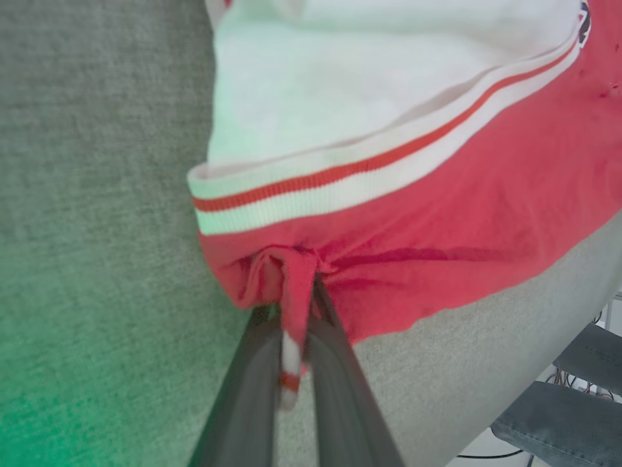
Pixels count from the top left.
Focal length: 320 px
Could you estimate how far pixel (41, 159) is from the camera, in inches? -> 2.3 in
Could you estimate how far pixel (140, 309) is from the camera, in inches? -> 2.8 in
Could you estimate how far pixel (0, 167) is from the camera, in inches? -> 2.1 in
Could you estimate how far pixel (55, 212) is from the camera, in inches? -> 2.3 in
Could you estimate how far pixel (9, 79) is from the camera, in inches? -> 2.1 in
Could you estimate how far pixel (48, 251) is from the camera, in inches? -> 2.3 in
